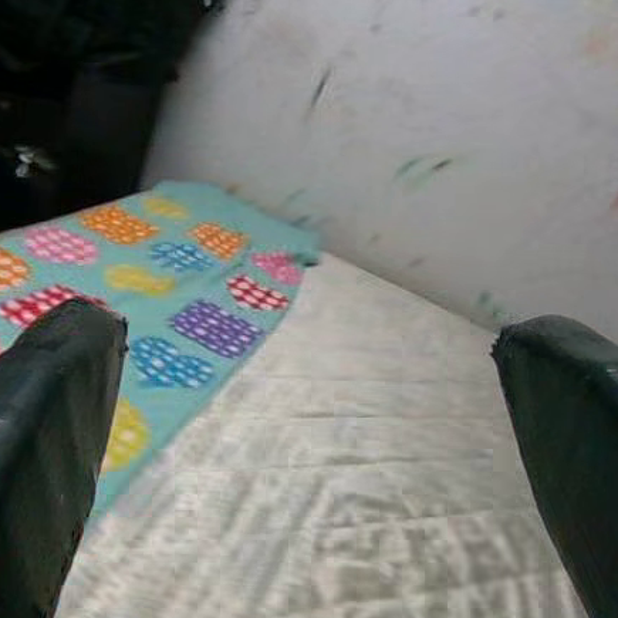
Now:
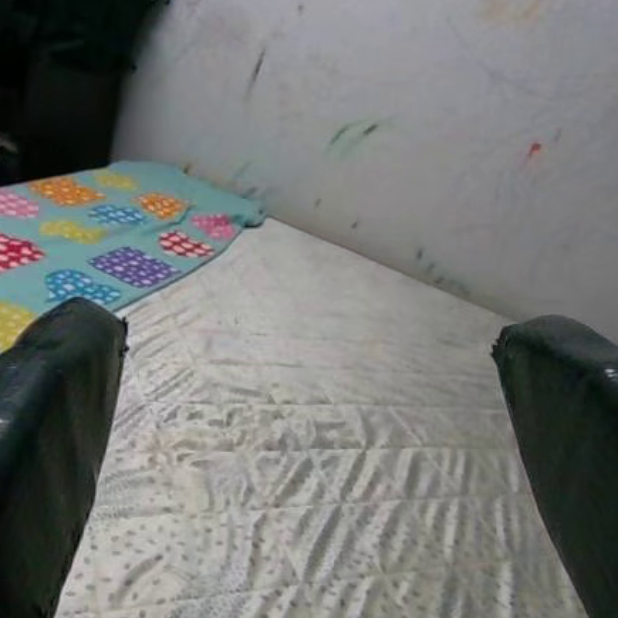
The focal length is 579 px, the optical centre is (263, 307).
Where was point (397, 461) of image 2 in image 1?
[554, 590]
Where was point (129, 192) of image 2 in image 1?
[182, 223]
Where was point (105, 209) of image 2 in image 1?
[164, 248]
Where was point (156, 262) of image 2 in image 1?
[235, 319]
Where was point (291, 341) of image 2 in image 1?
[398, 423]
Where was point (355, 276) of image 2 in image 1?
[427, 326]
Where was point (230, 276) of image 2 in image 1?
[312, 334]
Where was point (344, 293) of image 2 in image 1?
[425, 350]
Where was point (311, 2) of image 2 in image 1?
[388, 21]
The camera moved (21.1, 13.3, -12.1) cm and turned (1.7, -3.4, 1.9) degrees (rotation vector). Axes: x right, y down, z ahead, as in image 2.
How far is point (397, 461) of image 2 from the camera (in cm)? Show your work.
Same point in image 1: (554, 590)
Lens distortion: small
Without the rotation = (554, 590) rotated by (-1.7, 3.4, -1.9) degrees = (613, 611)
Parallax in x = 613 − 397 = 216 px
Pixels from centre = 613 − 263 = 350 px
Depth = (focal length × move right − pixels from centre × move ahead) ÷ parallax = (579 × 21.1 − 350 × (-12.1)) ÷ 216 = (12216.9 − (-4235)) ÷ 216 = 16451.9 ÷ 216 = 76.2 cm
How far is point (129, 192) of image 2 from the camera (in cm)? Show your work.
Same point in image 1: (182, 223)
Lens distortion: small
Without the rotation = (182, 223) rotated by (-1.7, 3.4, -1.9) degrees = (215, 243)
Parallax in x = 215 − 129 = 86 px
Pixels from centre = 215 − 263 = -48 px
Depth = (focal length × move right − pixels from centre × move ahead) ÷ parallax = (579 × 21.1 − (-48) × (-12.1)) ÷ 86 = (12216.9 − 580.8) ÷ 86 = 11636.1 ÷ 86 = 135.3 cm
